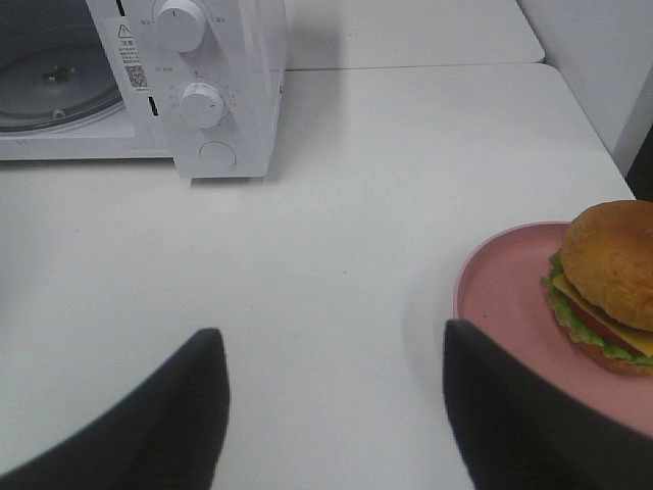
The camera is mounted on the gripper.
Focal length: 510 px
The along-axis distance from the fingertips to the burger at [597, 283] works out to 20.2 cm.
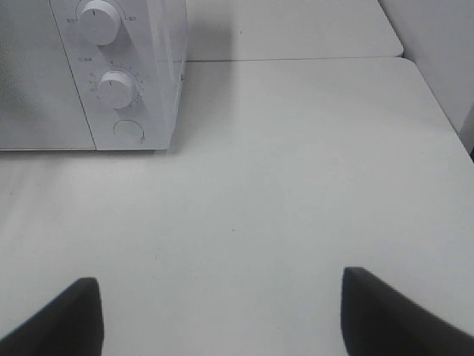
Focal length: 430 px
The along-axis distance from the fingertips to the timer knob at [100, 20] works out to 32.7 cm.
